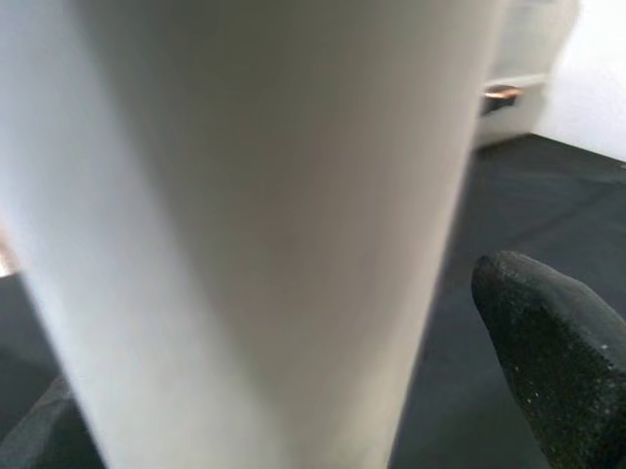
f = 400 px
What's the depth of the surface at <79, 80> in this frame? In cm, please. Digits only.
6
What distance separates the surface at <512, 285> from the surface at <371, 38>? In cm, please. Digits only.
6
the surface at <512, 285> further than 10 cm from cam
Nope.
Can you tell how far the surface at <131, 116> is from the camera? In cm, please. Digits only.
6
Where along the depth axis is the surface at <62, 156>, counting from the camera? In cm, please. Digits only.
6
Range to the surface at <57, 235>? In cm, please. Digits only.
6
